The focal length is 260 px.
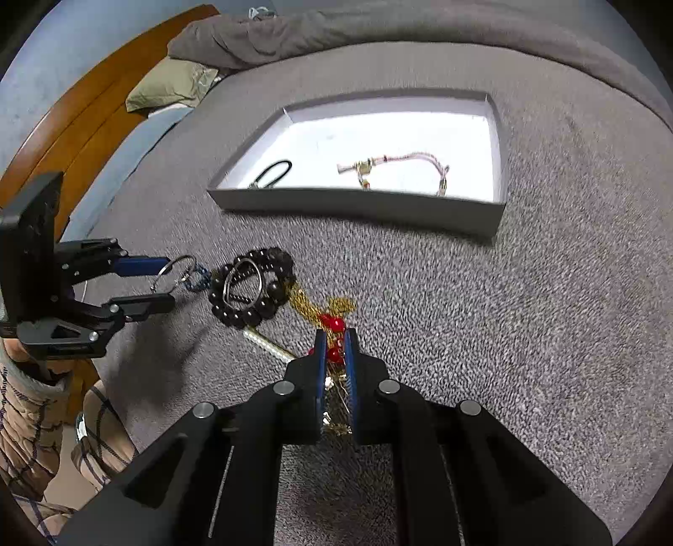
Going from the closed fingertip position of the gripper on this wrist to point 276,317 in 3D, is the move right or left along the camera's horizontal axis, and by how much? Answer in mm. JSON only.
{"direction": "left", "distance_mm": 43}

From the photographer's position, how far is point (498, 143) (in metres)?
0.17

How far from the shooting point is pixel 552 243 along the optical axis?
0.14 metres

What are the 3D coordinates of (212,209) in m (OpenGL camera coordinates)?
(-0.159, 0.087, -0.306)

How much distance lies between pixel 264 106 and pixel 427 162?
40.5 centimetres

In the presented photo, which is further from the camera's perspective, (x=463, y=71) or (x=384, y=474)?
(x=463, y=71)

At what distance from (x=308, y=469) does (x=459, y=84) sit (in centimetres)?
48.5

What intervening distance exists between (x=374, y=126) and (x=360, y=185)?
110mm

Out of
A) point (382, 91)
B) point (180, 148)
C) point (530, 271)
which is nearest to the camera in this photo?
point (530, 271)

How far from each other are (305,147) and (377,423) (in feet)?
1.01

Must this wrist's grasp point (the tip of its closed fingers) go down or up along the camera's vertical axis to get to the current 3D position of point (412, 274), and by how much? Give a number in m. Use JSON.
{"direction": "up", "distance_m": 0.038}

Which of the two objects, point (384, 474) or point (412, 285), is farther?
point (412, 285)

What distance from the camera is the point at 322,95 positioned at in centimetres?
38.0

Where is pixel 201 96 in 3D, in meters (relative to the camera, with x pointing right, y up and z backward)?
(-0.520, 0.711, -0.742)

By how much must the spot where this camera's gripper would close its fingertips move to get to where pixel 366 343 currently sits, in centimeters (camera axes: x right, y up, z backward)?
(2.0, -0.5, -2.5)

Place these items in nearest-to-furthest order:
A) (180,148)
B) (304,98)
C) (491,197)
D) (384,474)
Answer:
1. (384,474)
2. (491,197)
3. (304,98)
4. (180,148)

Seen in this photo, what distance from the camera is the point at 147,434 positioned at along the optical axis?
17.7 centimetres

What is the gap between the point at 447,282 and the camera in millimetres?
156

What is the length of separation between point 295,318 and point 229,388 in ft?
0.25

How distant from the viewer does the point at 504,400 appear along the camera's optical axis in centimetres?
10.9

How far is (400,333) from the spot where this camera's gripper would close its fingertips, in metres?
0.04

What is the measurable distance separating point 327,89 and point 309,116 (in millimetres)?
135

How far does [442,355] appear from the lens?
13.5 cm

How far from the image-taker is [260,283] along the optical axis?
0.662 ft

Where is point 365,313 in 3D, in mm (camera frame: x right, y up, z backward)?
(21, -24, -164)

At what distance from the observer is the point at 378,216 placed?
0.19 m

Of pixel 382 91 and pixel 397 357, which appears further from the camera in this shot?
pixel 382 91
